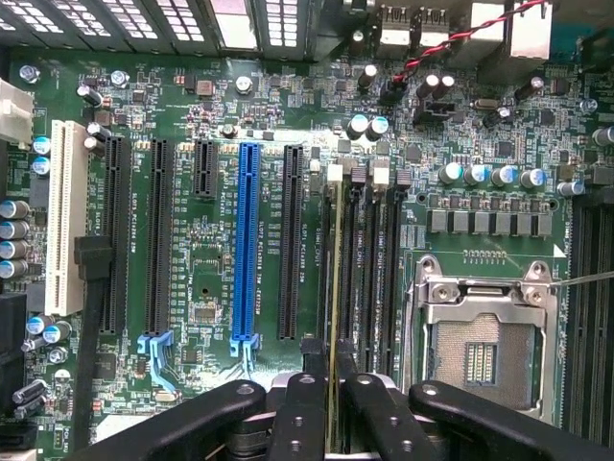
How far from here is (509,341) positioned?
0.604 ft

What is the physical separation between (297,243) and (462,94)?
11.0 centimetres

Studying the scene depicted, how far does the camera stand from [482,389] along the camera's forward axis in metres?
0.183

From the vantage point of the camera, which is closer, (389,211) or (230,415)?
(230,415)

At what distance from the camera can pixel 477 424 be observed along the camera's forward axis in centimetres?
8.7

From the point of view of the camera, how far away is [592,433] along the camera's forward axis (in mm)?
187

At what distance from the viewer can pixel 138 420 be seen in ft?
0.580

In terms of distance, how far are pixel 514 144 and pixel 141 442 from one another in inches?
7.74

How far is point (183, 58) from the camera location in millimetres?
180

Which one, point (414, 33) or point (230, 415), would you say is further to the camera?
point (414, 33)

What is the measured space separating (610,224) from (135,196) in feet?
0.763

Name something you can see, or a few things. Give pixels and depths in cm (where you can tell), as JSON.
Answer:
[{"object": "empty processor socket", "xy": [484, 351], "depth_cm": 18.4}, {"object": "ram", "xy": [334, 289]}]

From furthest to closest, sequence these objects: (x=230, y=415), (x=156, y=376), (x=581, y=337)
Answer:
1. (x=581, y=337)
2. (x=156, y=376)
3. (x=230, y=415)

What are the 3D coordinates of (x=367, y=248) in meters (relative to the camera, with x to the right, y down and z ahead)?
(0.030, 0.006, 0.181)

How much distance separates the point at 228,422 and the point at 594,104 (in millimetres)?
219

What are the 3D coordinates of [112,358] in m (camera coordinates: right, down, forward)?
(-0.093, 0.059, 0.180)

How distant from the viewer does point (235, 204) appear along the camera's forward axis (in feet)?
0.596

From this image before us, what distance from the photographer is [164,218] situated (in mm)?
179
